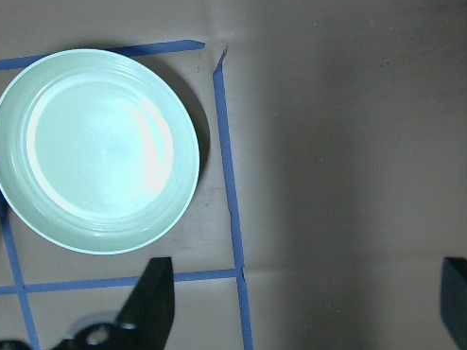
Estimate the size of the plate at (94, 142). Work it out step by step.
Physical span ≈ 19.7 cm
Edges: (17, 75), (169, 227)
Span in pixels = √((169 - 17)² + (227 - 75)²) = 215 px
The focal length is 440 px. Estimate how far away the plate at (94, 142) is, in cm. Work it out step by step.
Depth = focal length · physical span / span in pixels = 440 · 19.7 / 215 = 40.3 cm
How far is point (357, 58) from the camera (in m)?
0.410
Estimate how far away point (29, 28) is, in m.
0.410
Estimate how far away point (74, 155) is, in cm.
43.0
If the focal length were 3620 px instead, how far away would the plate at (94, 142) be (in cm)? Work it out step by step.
Depth = focal length · physical span / span in pixels = 3620 · 19.7 / 215 = 331.7 cm
